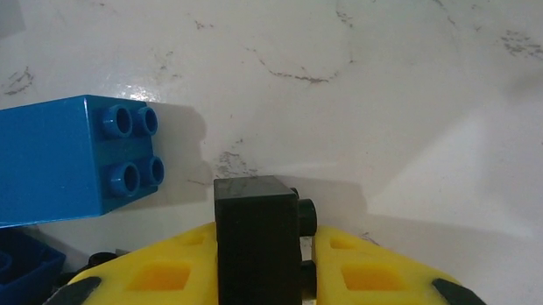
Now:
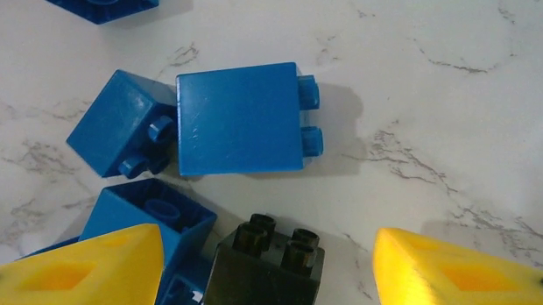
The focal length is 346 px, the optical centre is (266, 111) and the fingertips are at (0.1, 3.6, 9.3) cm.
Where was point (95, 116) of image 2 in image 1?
out of view
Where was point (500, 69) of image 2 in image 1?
[341, 77]
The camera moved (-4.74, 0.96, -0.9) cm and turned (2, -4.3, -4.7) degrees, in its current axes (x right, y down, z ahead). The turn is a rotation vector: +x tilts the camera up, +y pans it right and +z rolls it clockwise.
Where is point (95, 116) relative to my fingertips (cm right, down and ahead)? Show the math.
Same point in image 1: out of view, so can't triangulate
Depth ≈ 11.4 cm
Right of the camera = (x - centre x) × depth / focal length = (95 - 266) × 11.4 / 346 = -5.6 cm
Down from the camera = (y - centre y) × depth / focal length = (116 - 111) × 11.4 / 346 = 0.2 cm
From the fingertips = (right, down, depth) - fingertips = (-5.6, 0.2, 11.4) - (0.1, 3.6, 9.3) = (-5.7, -3.4, 2.1) cm
Between the fingers? no
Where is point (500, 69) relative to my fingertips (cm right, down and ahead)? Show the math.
Same point in image 1: (341, 77)
Lens distortion: small
Without the rotation = (341, 77) rotated by (-2, 4.3, 4.7) degrees = (371, 96)
Shift in x = 371 - 500 = -129 px
Pixels from centre = 371 - 266 = 105 px
Depth = (focal length × move right - pixels from centre × move ahead) / shift = (346 × (-4.74) - 105 × (-0.9)) / (-129) = (-1640.04 - (-94.5)) / (-129) = -1545.54 / (-129) = 12.0 cm
Right of the camera = (x - centre x) × depth / focal length = (500 - 266) × 12.0 / 346 = 8.1 cm
Down from the camera = (y - centre y) × depth / focal length = (69 - 111) × 12.0 / 346 = -1.5 cm
From the fingertips = (right, down, depth) - fingertips = (8.1, -1.5, 12.0) - (0.1, 3.6, 9.3) = (8.0, -5.1, 2.7) cm
Between the fingers? no
